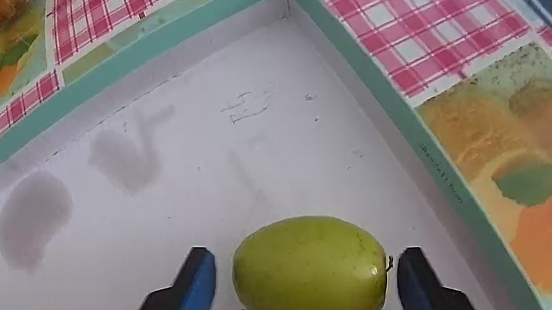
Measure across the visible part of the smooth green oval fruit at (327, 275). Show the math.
Physical span ≈ 4.8 cm
Edge pixels: (232, 275), (387, 275)
Span in pixels = 387 - 232 = 155 px
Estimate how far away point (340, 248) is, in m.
0.11
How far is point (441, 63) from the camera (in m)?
0.17
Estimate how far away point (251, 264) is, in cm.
11.2
